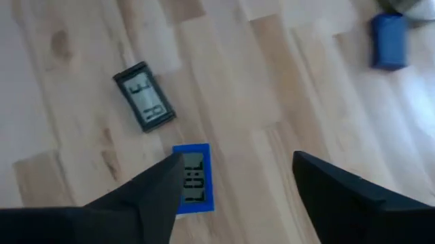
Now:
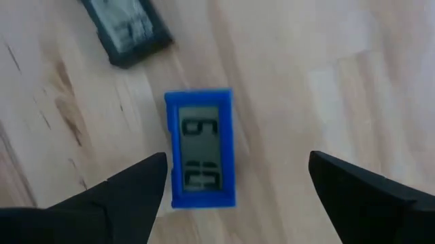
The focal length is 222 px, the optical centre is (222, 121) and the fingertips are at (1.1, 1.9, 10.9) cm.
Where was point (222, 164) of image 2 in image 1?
[205, 186]
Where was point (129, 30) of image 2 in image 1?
[152, 111]
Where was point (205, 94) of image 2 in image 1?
[195, 146]
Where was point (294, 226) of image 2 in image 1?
[250, 223]
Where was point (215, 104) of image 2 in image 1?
[201, 151]
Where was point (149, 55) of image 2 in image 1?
[161, 125]
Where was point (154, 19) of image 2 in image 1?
[166, 104]
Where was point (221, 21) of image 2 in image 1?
[202, 105]
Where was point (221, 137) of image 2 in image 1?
[205, 170]
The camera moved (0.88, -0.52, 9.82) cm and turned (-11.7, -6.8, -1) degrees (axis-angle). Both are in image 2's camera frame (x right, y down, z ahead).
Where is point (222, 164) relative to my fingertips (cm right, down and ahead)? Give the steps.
Same point in image 1: (205, 186)
Lens distortion: small
Without the rotation = (205, 186) rotated by (11.7, 6.8, 1) degrees = (231, 139)
Disparity in y = 139 - 164 = -25 px
Pixels from centre = 139 - 121 = 18 px
Depth = (focal length · move down - pixels from centre · move ahead) / disparity = (222 · (-0.52) - 18 · 9.82) / (-25) = (-115.44 - 176.76) / (-25) = -292.2 / (-25) = 11.7 cm
Right of the camera = (x - centre x) · depth / focal length = (222 - 222) · 11.7 / 222 = 0.0 cm
Down from the camera = (y - centre y) · depth / focal length = (164 - 121) · 11.7 / 222 = 2.3 cm
From the fingertips = (right, down, depth) - fingertips = (0.0, 2.3, 11.7) - (1.1, 1.9, 10.9) = (-1.1, 0.4, 0.8) cm
Between the fingers? maybe
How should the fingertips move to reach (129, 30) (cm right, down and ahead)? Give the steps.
Same point in image 1: (152, 111)
Lens distortion: small
Without the rotation = (152, 111) rotated by (11.7, 6.8, 1) degrees = (179, 64)
Disparity in x = 179 - 129 = 50 px
Pixels from centre = 179 - 222 = -43 px
Depth = (focal length · move right - pixels from centre · move ahead) / disparity = (222 · 0.88 - (-43) · 9.82) / 50 = (195.36 - (-422.26)) / 50 = 617.62 / 50 = 12.4 cm
Right of the camera = (x - centre x) · depth / focal length = (129 - 222) · 12.4 / 222 = -5.2 cm
Down from the camera = (y - centre y) · depth / focal length = (30 - 121) · 12.4 / 222 = -5.1 cm
From the fingertips = (right, down, depth) - fingertips = (-5.2, -5.1, 12.4) - (1.1, 1.9, 10.9) = (-6.3, -7.0, 1.5) cm
Between the fingers? no
